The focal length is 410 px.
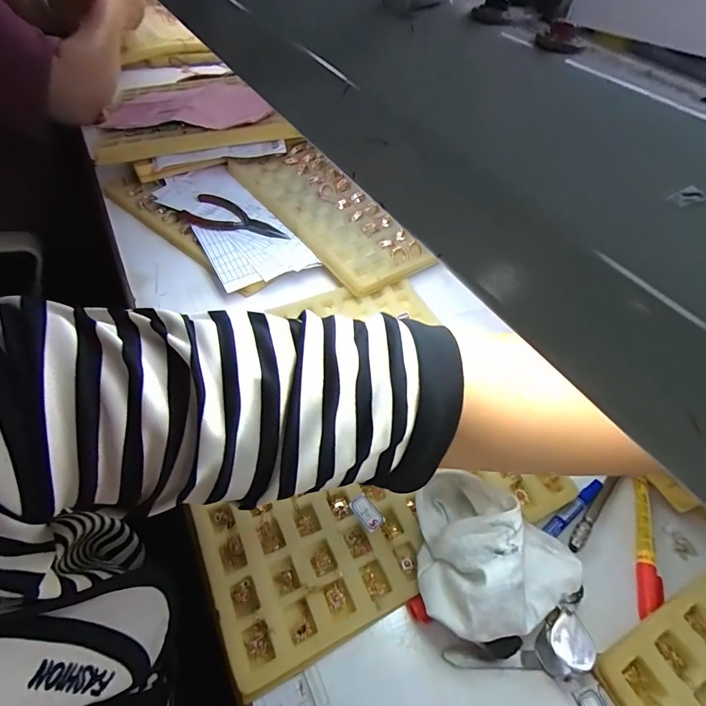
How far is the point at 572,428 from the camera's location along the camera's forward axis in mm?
173

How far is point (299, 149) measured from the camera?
524 millimetres

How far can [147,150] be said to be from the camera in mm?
463

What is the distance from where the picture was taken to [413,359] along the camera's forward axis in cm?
17.5

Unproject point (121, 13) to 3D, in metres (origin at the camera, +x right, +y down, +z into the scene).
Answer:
(-0.370, -0.541, 0.654)

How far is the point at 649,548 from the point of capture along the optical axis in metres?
0.28

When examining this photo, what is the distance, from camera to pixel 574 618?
0.24 metres

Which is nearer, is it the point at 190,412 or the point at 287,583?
the point at 190,412

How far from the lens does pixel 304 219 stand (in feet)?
1.46

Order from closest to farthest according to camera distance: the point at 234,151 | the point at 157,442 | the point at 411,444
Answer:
the point at 157,442 → the point at 411,444 → the point at 234,151

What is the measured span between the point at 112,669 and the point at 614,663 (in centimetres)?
26.8

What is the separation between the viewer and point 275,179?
48.5 centimetres

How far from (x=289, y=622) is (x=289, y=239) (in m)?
0.35

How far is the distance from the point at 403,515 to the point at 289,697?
0.388 ft

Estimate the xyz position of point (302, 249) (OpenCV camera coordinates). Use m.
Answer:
(-0.053, -0.109, 0.429)

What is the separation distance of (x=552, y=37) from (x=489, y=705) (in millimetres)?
314

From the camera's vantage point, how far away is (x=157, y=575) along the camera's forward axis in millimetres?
227

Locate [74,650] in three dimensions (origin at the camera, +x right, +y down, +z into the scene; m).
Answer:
(-0.126, 0.134, 0.184)

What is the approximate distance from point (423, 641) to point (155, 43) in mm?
966

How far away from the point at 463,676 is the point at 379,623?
5.5 cm

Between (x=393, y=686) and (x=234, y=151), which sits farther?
(x=234, y=151)

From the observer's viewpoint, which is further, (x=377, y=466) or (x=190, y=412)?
(x=377, y=466)

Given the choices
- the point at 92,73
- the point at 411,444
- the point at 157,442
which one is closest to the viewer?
the point at 157,442
